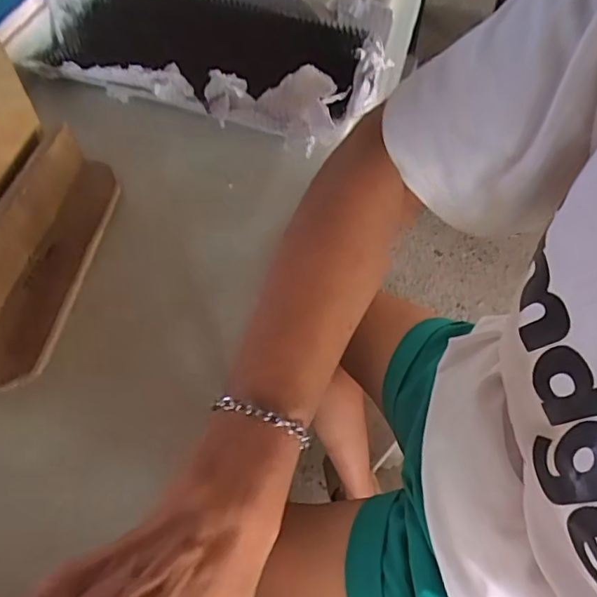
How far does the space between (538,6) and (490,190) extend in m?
0.082

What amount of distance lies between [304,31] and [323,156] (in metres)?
0.175

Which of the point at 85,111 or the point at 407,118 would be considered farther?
the point at 85,111

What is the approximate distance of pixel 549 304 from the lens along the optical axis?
254mm

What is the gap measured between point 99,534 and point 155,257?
0.197 meters

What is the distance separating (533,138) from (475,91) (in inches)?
1.50

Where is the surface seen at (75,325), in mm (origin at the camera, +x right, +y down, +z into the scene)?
(-148, 19, 364)

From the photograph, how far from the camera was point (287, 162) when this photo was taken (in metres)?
0.440

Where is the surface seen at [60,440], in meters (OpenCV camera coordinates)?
(-0.144, 0.087, 0.326)

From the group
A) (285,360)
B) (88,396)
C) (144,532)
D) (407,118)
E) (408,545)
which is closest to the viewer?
(144,532)

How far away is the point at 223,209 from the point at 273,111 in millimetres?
92

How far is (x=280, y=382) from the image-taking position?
0.255 metres

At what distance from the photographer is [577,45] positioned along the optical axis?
21.2cm

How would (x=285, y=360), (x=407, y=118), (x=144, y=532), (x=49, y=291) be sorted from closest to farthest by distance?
(x=144, y=532) < (x=285, y=360) < (x=407, y=118) < (x=49, y=291)

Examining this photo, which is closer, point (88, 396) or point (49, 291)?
point (88, 396)

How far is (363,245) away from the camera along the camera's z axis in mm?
290

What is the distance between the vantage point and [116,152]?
0.450 m

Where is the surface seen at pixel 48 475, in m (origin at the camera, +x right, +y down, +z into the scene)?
(-0.147, 0.106, 0.316)

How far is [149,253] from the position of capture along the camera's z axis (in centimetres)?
41.0

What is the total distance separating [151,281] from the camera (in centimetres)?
39.4

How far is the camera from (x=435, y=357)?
21.20 inches

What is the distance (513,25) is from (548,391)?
6.88 inches

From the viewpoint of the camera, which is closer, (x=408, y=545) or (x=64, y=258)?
(x=64, y=258)
